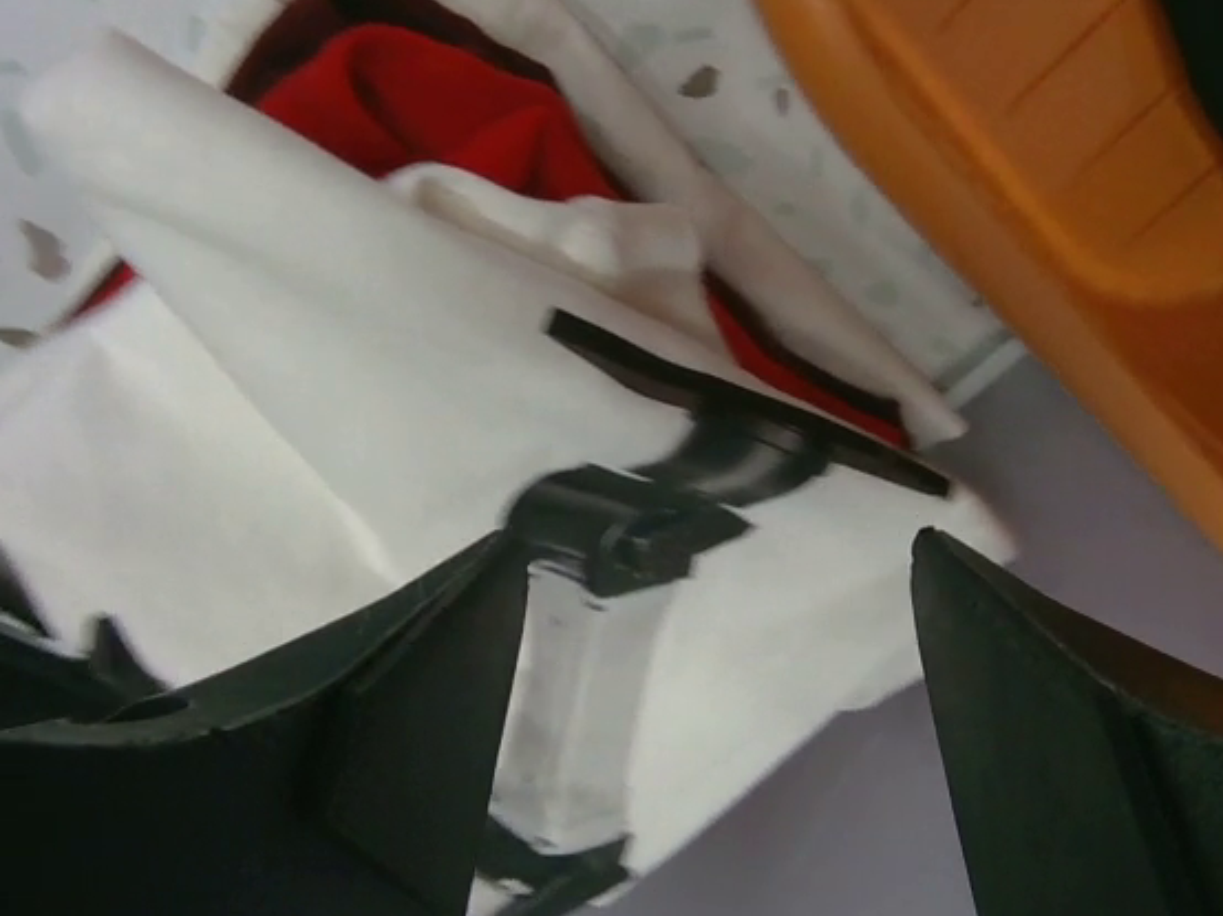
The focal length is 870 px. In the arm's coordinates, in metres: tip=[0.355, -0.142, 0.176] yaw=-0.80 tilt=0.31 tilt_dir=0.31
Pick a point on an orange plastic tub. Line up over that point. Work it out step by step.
Orange plastic tub: at (979, 45)
Where the gripper would land: (681, 383)
Error right in the image: about 0.088 m
Error up in the image: about 0.058 m
Image right, in the arm's axes = (cos(yaw), sin(yaw)) = (cos(-0.80), sin(-0.80)) = (0.697, -0.717)
Image up, in the arm's axes = (-sin(yaw), cos(yaw)) = (0.717, 0.697)
Move = error right * image right + error up * image up = 0.088 * (0.697, -0.717) + 0.058 * (0.717, 0.697) = (0.103, -0.023) m
New position = tip + move = (0.355, -0.142) + (0.103, -0.023) = (0.458, -0.165) m
Length of the move = sqrt(0.103^2 + (-0.023)^2) = 0.106 m
Lined up to begin with (within 0.02 m)? 0.106 >= 0.02, so no
